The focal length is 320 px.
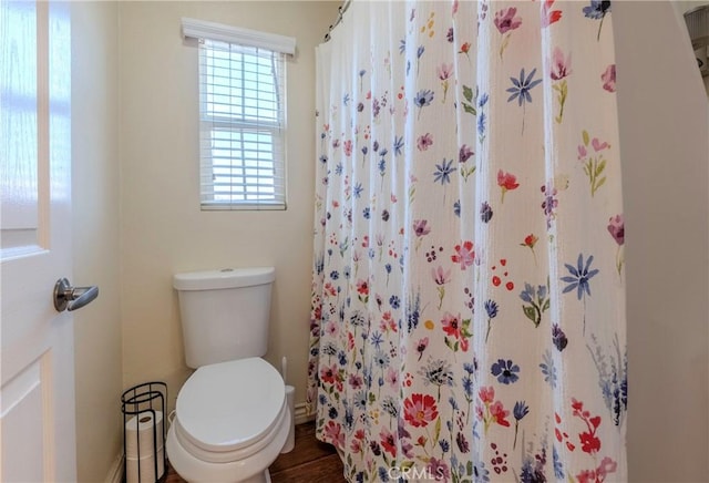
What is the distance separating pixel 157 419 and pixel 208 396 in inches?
16.3

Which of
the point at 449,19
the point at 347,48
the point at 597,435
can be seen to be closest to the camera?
the point at 597,435

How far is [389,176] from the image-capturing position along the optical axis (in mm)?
1043

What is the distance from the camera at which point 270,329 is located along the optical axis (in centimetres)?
164

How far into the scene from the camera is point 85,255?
104cm

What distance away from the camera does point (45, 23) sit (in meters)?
0.58

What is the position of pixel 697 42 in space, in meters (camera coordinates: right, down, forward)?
(0.82, -0.47, 0.76)

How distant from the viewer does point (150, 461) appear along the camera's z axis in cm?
126

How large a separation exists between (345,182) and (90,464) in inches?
51.6

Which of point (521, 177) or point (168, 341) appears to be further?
point (168, 341)

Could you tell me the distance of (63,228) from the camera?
658mm

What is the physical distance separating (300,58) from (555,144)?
150 cm

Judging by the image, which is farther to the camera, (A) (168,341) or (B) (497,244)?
(A) (168,341)

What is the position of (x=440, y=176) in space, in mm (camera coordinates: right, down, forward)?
(218, -165, 812)

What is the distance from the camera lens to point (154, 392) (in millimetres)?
1424

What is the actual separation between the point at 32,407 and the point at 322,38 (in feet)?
5.96

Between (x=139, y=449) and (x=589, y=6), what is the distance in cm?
185

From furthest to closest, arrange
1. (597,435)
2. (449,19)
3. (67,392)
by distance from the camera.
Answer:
(449,19) → (67,392) → (597,435)

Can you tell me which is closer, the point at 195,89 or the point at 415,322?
the point at 415,322

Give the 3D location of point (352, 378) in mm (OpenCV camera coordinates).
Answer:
(-7, 535, 1249)

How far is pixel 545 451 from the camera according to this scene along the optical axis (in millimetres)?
615

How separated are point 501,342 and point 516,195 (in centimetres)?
29

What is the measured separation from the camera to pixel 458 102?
2.43ft
